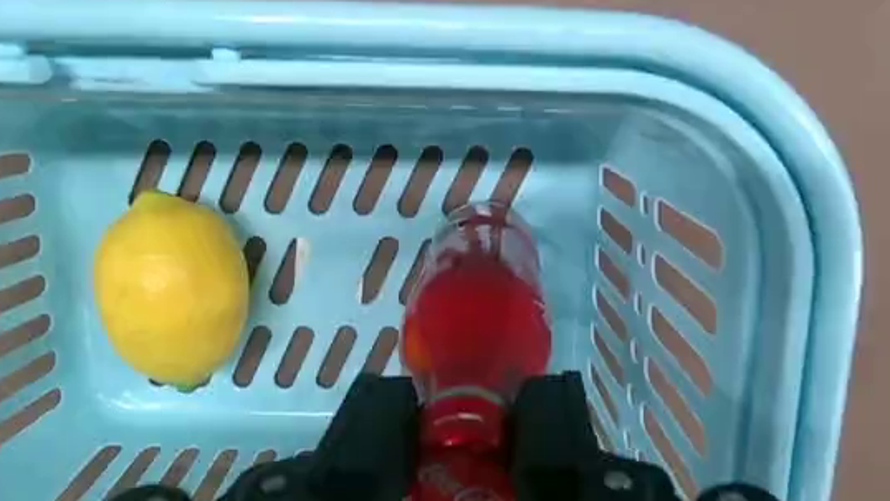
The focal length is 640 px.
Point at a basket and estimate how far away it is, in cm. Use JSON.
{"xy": [473, 25], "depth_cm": 12.6}
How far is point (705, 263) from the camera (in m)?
0.182
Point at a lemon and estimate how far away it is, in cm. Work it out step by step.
Pixel: (171, 286)
Opposite edges: (143, 374), (197, 204)
Apparent size = √((197 − 143)² + (374 − 204)²) = 178 px
True size ≈ 7.6 cm
Distance from the camera = focal length × true size ÷ apparent size = 640 × 7.6 ÷ 178 = 27.3 cm
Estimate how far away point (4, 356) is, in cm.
27.6
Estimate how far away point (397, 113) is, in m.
0.307
